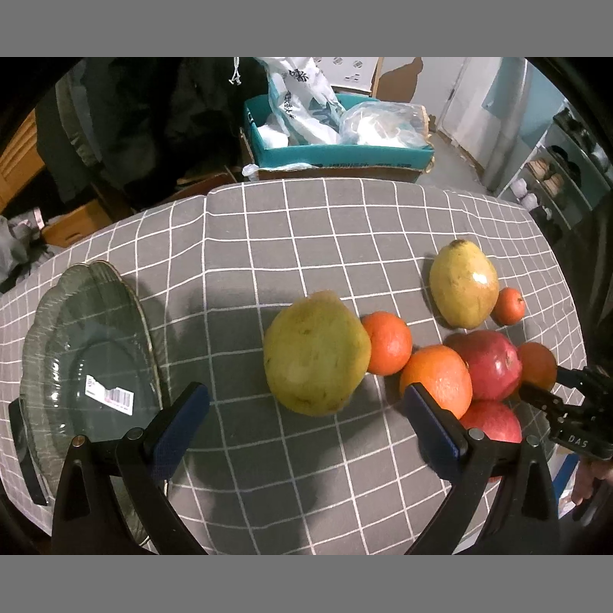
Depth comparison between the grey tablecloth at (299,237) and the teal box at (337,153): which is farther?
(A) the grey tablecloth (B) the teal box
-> (B)
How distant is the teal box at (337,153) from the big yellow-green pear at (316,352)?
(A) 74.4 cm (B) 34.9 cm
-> (B)
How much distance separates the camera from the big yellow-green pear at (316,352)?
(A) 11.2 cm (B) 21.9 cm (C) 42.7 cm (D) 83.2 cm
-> (A)
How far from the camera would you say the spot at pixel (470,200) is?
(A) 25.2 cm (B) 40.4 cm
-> (A)
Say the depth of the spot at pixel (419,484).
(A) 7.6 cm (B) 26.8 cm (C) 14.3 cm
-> (C)
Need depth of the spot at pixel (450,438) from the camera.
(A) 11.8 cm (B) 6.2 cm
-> (B)
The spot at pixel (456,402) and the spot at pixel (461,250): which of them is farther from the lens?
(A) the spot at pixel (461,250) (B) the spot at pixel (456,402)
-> (A)
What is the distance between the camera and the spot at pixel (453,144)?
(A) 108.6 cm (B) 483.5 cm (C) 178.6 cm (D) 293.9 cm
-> (A)
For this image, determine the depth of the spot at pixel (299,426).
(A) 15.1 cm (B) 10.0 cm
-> (A)
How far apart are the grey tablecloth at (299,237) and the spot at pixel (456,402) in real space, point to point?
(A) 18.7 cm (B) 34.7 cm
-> (A)
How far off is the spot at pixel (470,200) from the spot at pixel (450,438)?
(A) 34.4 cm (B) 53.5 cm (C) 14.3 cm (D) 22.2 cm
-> (A)
